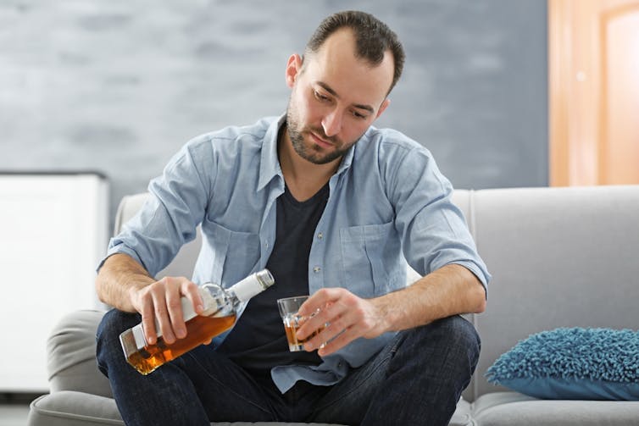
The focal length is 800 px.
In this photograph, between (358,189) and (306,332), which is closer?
(306,332)

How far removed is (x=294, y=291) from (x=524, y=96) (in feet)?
7.03

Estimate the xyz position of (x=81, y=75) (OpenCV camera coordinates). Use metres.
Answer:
(-1.10, -0.63, 3.68)

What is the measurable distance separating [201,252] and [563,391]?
2.80ft

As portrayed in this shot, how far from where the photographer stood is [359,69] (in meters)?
1.62

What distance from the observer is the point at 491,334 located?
2010mm

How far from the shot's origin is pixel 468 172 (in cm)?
352

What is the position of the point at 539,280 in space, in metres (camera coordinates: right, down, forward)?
(0.56, 0.17, 2.02)

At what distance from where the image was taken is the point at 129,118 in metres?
3.67

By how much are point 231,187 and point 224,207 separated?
5 cm

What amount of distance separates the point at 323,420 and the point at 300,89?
69 cm

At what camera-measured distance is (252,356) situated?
5.43 ft

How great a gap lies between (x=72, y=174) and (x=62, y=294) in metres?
0.50

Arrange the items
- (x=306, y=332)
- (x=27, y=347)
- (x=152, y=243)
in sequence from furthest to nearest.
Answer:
1. (x=27, y=347)
2. (x=152, y=243)
3. (x=306, y=332)

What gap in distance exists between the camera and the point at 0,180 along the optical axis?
10.9 feet

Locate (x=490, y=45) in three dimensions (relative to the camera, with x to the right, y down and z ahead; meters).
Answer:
(0.75, -0.74, 3.51)

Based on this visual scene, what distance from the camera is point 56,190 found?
3338mm

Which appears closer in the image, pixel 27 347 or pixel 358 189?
pixel 358 189

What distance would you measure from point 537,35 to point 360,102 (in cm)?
211

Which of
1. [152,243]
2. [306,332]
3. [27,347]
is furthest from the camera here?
[27,347]

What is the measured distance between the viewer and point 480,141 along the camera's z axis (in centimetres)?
350

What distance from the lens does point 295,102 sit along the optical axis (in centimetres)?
171

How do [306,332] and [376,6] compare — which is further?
[376,6]
